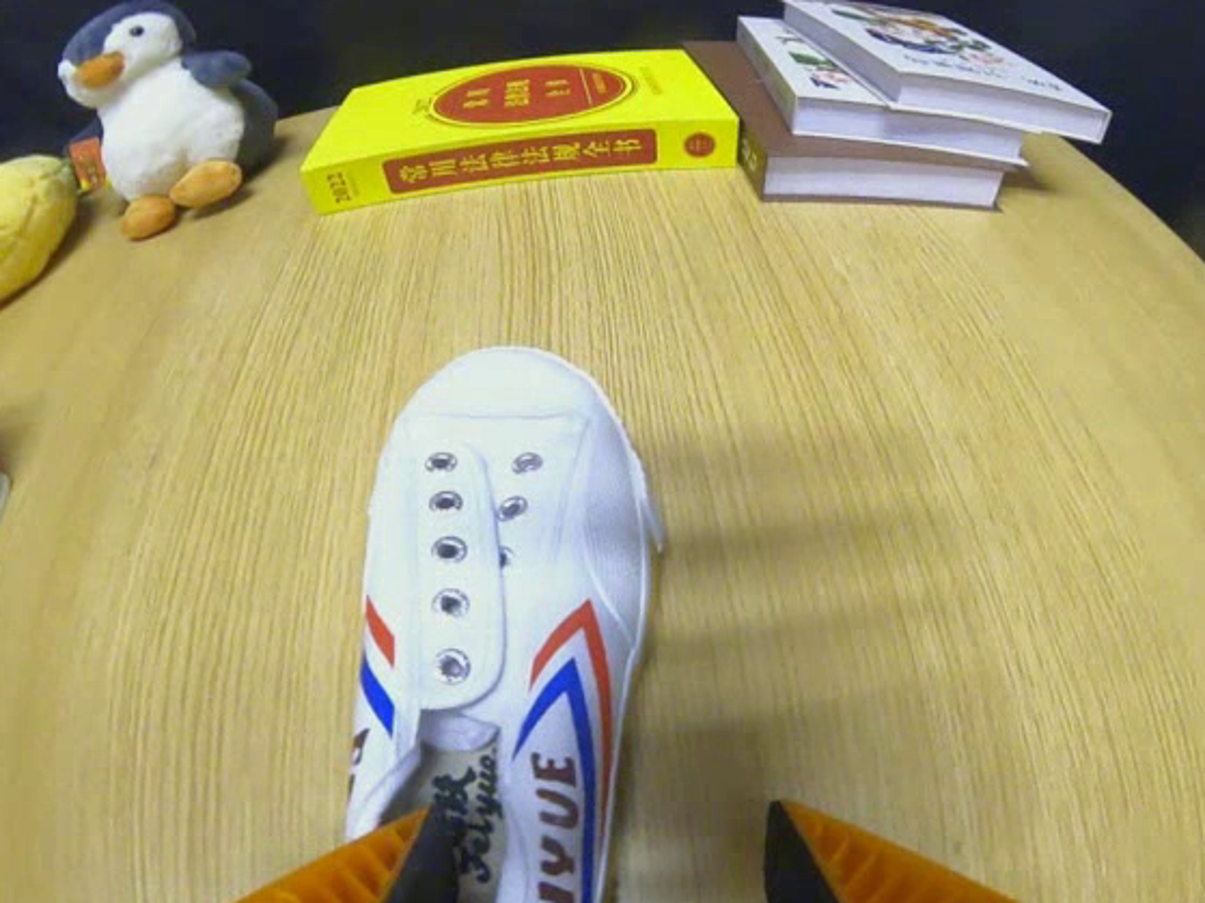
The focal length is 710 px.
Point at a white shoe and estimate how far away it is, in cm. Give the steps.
Position in the image: (505, 641)
Edge pixels: (356, 704), (625, 724)
Apparent size = sqrt((625 - 356)^2 + (724 - 704)^2) = 270 px
Real size: about 6.7 cm
Distance = focal length * real size / apparent size = 710 * 6.7 / 270 = 17.6 cm
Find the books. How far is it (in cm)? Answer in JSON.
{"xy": [902, 82], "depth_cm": 27.3}
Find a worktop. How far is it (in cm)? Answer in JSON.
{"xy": [921, 445], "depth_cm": 25.5}
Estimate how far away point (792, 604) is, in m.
0.23
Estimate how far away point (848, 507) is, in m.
0.24
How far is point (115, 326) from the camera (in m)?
0.34
